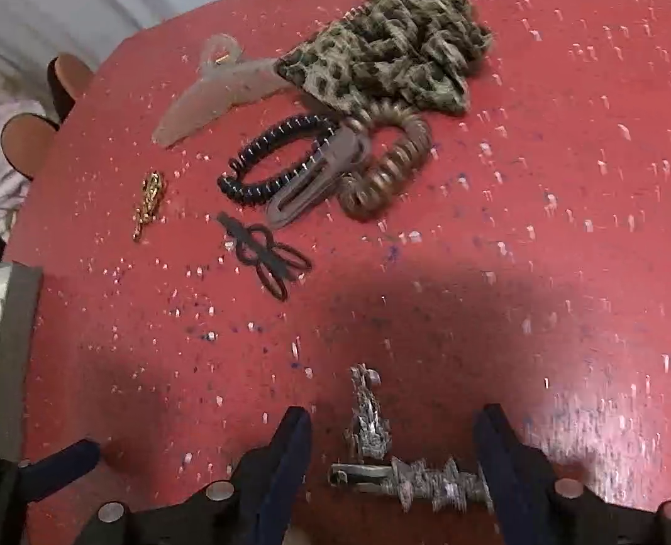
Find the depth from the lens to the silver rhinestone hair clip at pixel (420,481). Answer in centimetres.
11.0
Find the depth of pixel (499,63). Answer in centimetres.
16.8
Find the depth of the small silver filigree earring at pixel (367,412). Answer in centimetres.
13.1
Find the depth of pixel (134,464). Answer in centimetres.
16.9
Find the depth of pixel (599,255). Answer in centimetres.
12.1
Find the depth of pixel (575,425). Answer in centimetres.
10.5
